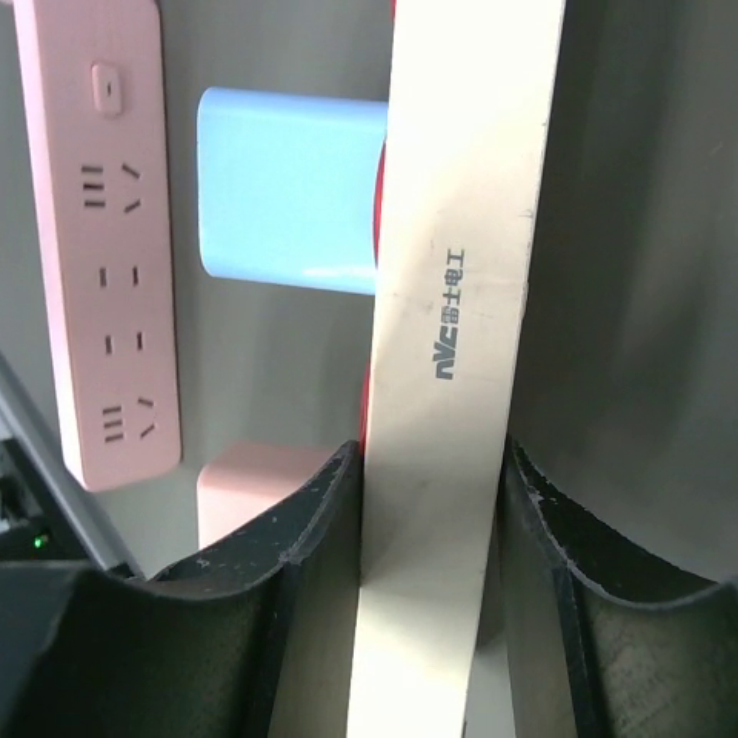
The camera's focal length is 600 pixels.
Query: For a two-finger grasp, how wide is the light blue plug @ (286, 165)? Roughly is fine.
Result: It's about 4cm across.
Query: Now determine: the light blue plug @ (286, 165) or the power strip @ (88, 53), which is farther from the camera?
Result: My answer is the power strip.
